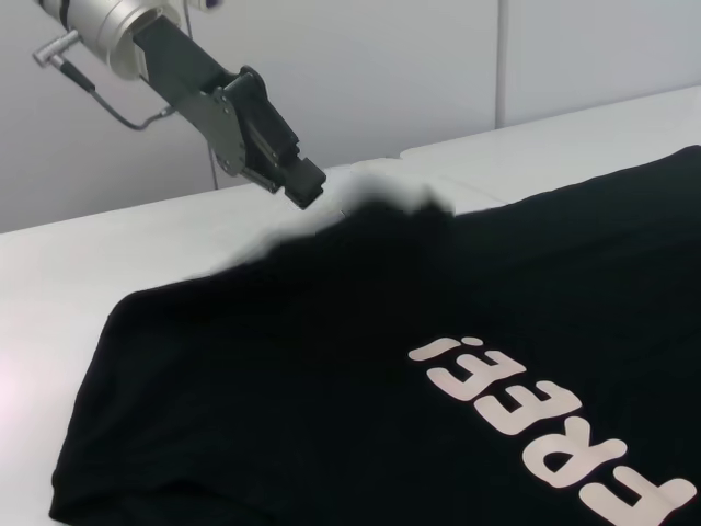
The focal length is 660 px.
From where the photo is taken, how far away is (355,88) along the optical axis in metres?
0.87

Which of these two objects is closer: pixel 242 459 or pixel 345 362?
pixel 242 459

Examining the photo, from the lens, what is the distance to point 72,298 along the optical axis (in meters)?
0.54

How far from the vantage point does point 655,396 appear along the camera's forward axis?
0.37m

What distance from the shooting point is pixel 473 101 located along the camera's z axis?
0.93 meters

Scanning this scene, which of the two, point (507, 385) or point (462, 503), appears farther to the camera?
point (507, 385)

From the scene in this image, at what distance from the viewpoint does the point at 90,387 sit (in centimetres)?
41.0

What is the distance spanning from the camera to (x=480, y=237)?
1.914 ft

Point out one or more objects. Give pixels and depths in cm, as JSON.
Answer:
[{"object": "shirt", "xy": [330, 384], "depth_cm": 39.8}]

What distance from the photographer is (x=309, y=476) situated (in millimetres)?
327

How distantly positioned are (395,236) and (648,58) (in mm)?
650

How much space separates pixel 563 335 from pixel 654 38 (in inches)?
29.86

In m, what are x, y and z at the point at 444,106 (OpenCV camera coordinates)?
(0.120, -0.219, 0.920)

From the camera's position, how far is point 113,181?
0.83m

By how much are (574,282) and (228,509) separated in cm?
30.8

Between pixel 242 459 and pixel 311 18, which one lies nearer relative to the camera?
pixel 242 459

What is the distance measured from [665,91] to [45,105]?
2.944 feet

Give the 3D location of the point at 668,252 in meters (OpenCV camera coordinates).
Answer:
(0.248, -0.010, 0.534)
